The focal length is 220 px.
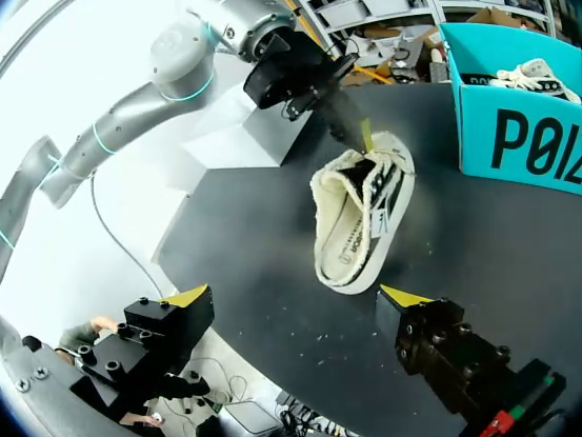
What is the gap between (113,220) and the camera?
3.805 ft

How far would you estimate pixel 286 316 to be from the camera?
31.6 centimetres

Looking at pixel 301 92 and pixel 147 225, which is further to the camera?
pixel 147 225

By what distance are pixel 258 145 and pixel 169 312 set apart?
443mm

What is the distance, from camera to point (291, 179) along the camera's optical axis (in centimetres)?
47.3

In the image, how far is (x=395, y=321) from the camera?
78mm

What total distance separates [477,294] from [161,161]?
169.4cm

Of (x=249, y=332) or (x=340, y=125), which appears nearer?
(x=340, y=125)

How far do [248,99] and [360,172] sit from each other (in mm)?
685

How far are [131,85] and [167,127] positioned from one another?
44.7 cm

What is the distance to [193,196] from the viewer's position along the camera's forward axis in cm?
72.4

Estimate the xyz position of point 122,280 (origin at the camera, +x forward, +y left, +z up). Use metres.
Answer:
(1.262, 1.253, -0.470)

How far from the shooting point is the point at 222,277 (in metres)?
0.437

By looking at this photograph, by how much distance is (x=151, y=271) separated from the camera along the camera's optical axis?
1.428m

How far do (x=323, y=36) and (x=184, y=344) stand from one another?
8.677 feet

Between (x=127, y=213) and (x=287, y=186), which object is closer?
(x=287, y=186)

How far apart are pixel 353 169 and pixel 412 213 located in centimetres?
11.2

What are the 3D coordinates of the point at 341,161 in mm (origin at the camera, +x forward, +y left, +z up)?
(281, -66, 75)

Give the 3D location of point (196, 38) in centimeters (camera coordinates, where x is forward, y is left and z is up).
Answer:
(20.0, 12.6, 23.4)

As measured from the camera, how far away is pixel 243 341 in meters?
0.331

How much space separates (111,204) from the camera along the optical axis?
1129mm

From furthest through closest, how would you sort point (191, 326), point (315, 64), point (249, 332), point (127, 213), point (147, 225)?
point (147, 225), point (127, 213), point (249, 332), point (315, 64), point (191, 326)

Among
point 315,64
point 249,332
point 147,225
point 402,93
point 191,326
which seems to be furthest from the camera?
point 147,225
